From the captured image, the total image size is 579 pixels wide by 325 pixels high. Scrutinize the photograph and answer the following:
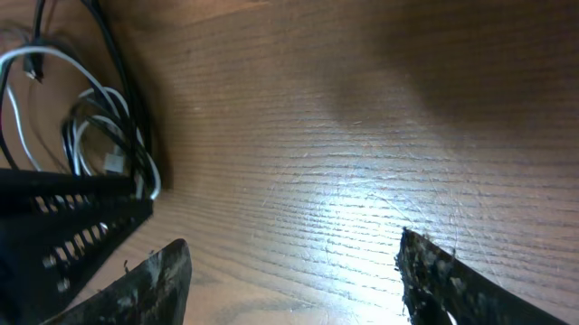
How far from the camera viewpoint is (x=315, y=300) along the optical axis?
18.6cm

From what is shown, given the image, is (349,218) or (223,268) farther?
(223,268)

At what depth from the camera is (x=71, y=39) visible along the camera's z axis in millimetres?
234

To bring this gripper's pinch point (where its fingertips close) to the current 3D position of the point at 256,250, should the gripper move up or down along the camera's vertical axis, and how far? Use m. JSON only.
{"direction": "down", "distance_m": 0.026}

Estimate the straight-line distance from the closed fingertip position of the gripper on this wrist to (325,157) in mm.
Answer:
79

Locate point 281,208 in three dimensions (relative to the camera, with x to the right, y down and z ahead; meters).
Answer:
(-0.003, 0.029, 0.181)

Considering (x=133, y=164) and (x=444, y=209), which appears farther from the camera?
(x=133, y=164)

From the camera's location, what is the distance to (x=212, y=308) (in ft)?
0.762

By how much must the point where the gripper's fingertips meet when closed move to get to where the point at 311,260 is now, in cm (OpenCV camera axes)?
(1.6, 2.6, 8.6)

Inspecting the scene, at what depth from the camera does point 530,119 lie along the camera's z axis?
0.119 metres

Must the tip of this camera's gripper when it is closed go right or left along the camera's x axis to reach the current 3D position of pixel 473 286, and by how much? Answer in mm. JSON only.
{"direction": "right", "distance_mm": 40}

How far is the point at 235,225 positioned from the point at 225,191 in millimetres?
24

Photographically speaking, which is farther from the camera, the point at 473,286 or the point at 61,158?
the point at 61,158

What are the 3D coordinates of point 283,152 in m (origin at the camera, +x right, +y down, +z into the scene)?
(-0.002, -0.005, 0.172)

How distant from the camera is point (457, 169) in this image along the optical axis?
0.134 meters

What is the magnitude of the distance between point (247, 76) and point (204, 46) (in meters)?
0.036

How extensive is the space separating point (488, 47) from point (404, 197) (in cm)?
7.5

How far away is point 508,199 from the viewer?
12.8 cm

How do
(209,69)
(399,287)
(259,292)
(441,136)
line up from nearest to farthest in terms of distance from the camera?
(441,136), (399,287), (209,69), (259,292)

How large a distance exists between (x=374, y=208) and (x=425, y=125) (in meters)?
0.050

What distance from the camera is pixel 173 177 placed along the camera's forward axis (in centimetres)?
21.8

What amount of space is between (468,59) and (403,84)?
0.089 feet

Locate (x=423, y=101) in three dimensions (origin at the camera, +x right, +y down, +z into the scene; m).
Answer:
(0.063, -0.027, 0.134)

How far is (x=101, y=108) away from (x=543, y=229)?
11.28 inches

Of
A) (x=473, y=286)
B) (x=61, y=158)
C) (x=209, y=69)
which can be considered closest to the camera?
(x=473, y=286)

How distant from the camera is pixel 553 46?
0.363 ft

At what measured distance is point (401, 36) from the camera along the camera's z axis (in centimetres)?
13.2
